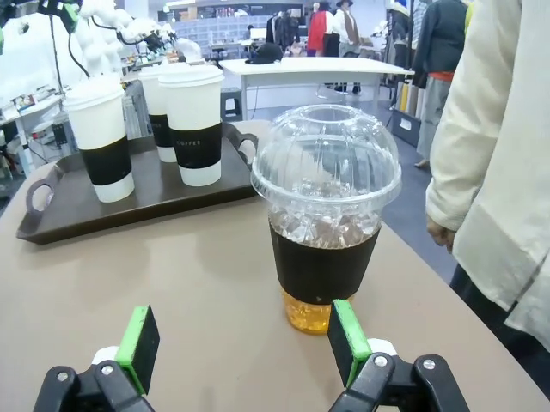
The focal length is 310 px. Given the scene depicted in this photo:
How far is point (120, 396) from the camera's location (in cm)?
6.9

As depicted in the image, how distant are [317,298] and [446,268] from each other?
5.086 feet

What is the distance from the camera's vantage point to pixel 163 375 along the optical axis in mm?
216

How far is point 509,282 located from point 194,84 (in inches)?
18.33

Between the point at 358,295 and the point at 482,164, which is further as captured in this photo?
the point at 482,164

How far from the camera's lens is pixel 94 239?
362mm

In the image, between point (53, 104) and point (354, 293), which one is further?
point (53, 104)

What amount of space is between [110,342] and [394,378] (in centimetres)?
25.1

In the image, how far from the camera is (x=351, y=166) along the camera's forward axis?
0.515 feet

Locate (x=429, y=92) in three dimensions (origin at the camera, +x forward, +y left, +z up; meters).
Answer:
(2.226, -1.269, 1.011)

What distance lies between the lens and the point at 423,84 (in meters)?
2.325

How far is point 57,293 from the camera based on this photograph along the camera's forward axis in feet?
0.921

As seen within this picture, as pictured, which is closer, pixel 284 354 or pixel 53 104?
pixel 284 354

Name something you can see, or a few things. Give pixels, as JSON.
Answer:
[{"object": "clear dome-lidded cup", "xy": [326, 215]}]

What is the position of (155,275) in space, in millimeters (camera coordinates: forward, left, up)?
(311, 127, -66)

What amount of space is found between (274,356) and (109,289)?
0.616 ft

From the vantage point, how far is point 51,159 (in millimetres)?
2250

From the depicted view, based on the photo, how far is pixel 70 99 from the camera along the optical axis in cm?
32.5
